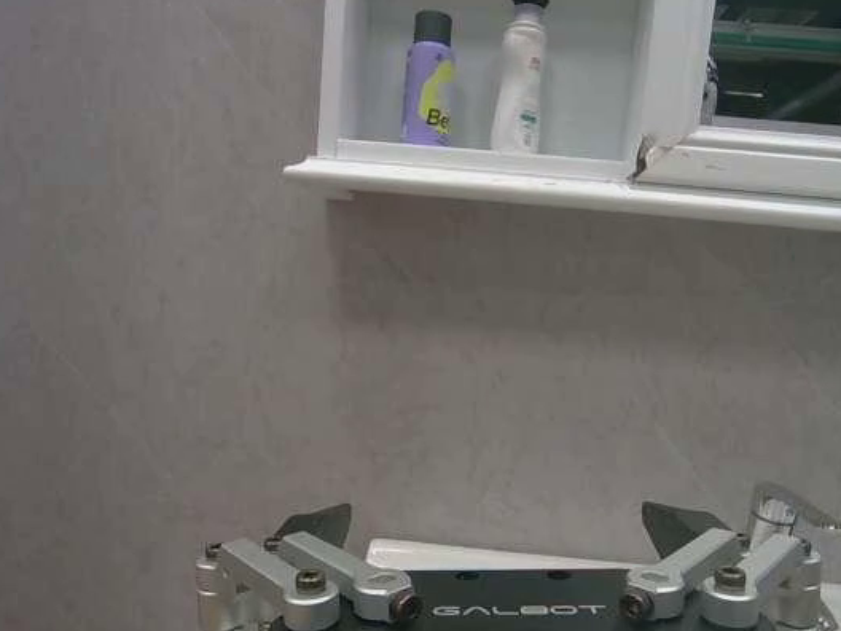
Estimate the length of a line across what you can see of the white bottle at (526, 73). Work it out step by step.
True size ≈ 3.8 cm
Edges: (500, 72), (542, 75)
Size in pixels = √((542 − 500)² + (75 − 72)²) = 42 px
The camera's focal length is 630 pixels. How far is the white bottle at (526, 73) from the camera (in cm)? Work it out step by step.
Depth = focal length × true size ÷ size in pixels = 630 × 3.8 ÷ 42 = 57.0 cm
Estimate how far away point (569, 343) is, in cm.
66.5
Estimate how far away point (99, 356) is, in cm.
69.7
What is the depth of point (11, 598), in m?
0.76
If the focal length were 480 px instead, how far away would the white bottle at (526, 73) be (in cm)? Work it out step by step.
Depth = focal length × true size ÷ size in pixels = 480 × 3.8 ÷ 42 = 43.4 cm
